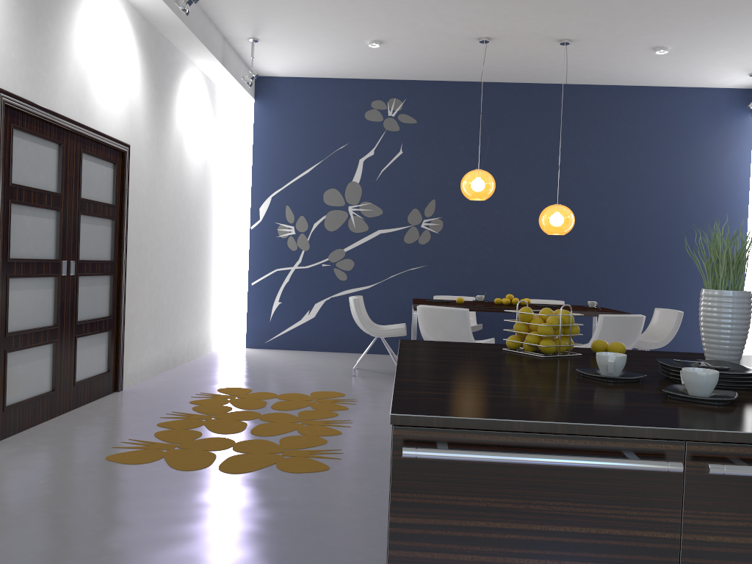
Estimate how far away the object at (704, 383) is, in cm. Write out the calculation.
Opposite edges: (664, 388), (736, 398)
True size ~ 16.8 cm
Size in the image = sqrt((736 - 664)**2 + (398 - 388)**2) = 73 px
Focal length ~ 650 px
Distance = focal length * true size / size in the image = 650 * 16.8 / 73 = 149.6 cm
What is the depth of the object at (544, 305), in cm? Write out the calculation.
Opposite edges: (531, 305), (561, 305)
True size ~ 30.9 cm
Size in the image = 561 - 531 = 30 px
Distance = focal length * true size / size in the image = 650 * 30.9 / 30 = 669.5 cm
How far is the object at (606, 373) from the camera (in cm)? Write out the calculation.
Opposite edges: (576, 369), (645, 375)
True size ~ 18.8 cm
Size in the image = sqrt((645 - 576)**2 + (375 - 369)**2) = 69 px
Distance = focal length * true size / size in the image = 650 * 18.8 / 69 = 177.1 cm
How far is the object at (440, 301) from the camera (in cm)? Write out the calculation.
Opposite edges: (426, 301), (453, 300)
True size ~ 27.9 cm
Size in the image = sqrt((453 - 426)**2 + (301 - 300)**2) = 27 px
Distance = focal length * true size / size in the image = 650 * 27.9 / 27 = 671.7 cm
